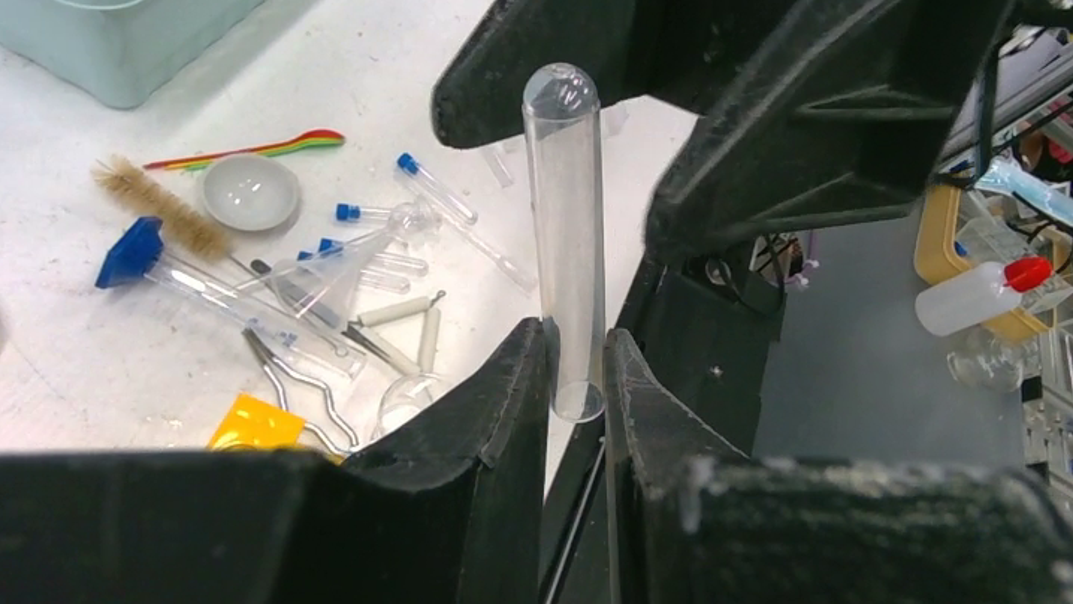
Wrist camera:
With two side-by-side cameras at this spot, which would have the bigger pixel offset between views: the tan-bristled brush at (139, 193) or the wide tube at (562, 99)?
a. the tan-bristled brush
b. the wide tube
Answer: b. the wide tube
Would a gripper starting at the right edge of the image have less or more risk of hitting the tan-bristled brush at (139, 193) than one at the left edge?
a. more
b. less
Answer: b. less
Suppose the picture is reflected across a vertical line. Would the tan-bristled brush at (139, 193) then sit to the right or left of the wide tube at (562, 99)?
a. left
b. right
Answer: b. right
